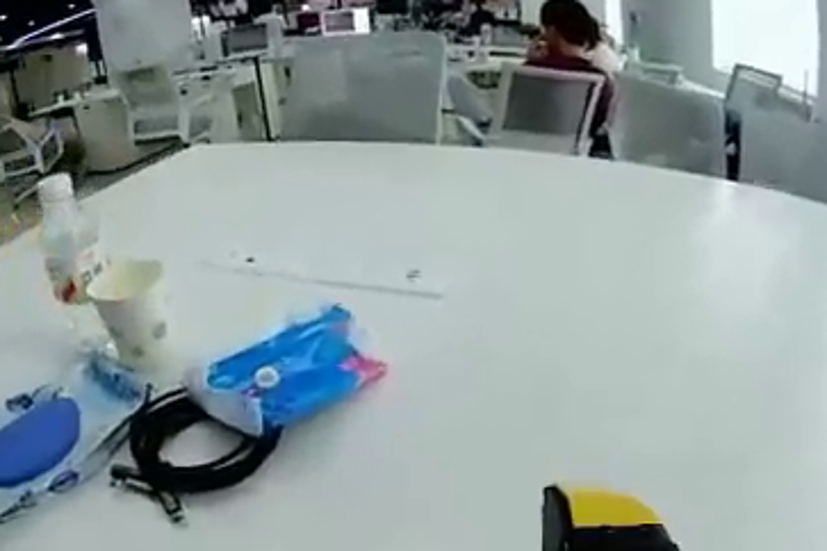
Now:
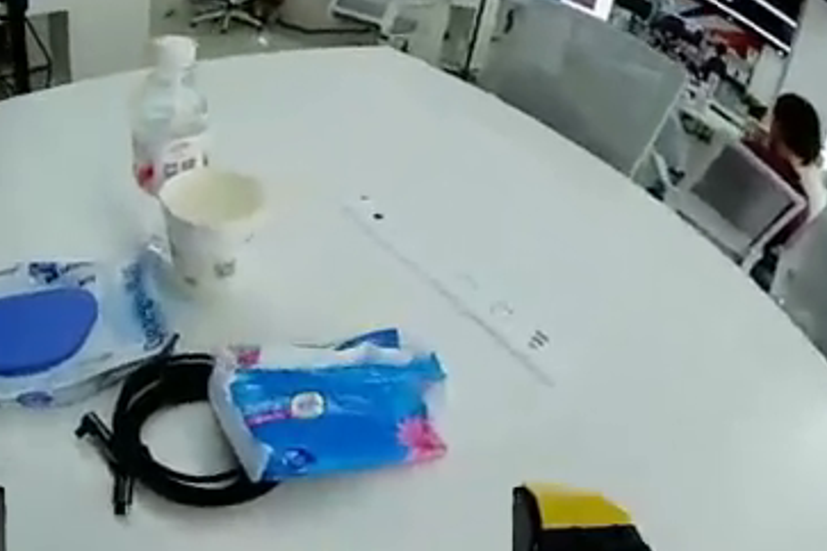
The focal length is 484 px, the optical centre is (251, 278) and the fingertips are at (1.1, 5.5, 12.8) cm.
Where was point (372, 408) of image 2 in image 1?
[313, 363]
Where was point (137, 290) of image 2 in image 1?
[101, 376]
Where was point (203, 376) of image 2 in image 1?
[185, 402]
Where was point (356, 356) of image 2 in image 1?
[283, 326]
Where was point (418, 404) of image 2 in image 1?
[345, 347]
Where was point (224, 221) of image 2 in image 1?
[147, 289]
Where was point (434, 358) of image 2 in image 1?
[336, 307]
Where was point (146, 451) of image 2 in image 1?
[172, 465]
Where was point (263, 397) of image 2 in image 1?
[235, 382]
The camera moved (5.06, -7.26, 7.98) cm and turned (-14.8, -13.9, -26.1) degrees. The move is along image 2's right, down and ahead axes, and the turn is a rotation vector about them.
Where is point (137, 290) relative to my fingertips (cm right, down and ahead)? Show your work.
Match in image 1: (101, 376)
Lens distortion: too large to triangulate
Depth by eye ≈ 35.9 cm
Right of the camera = (x − centre x) × depth ÷ focal length = (137 − 251) × 35.9 ÷ 484 = -8.5 cm
Down from the camera = (y − centre y) × depth ÷ focal length = (290 − 278) × 35.9 ÷ 484 = 0.9 cm
From the fingertips = (right, down, depth) − fingertips = (-8.5, 0.9, 35.9) − (1.1, 5.5, 12.8) = (-9.6, -4.6, 23.1) cm
Is that point where the fingertips would close? no
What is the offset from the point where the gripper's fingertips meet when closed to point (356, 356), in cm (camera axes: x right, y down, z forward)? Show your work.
Match in image 1: (283, 326)
Lens distortion: small
Without the rotation = (283, 326) rotated by (14.8, 13.9, 26.1) degrees = (405, 241)
Shift in y = 241 − 356 = -115 px
Pixels from centre = 241 − 278 = -37 px
Depth = (focal length × move down − pixels from centre × move ahead) ÷ shift = (484 × (-7.26) − (-37) × 7.98) ÷ (-115) = (-3513.84 − (-295.26)) ÷ (-115) = -3218.58 ÷ (-115) = 28.0 cm
Right of the camera ≈ 6.2 cm
Down from the camera ≈ 4.6 cm
From the fingertips = (right, down, depth) − fingertips = (6.2, 4.6, 28.0) − (1.1, 5.5, 12.8) = (5.1, -0.9, 15.2) cm
Is that point where the fingertips would close? no
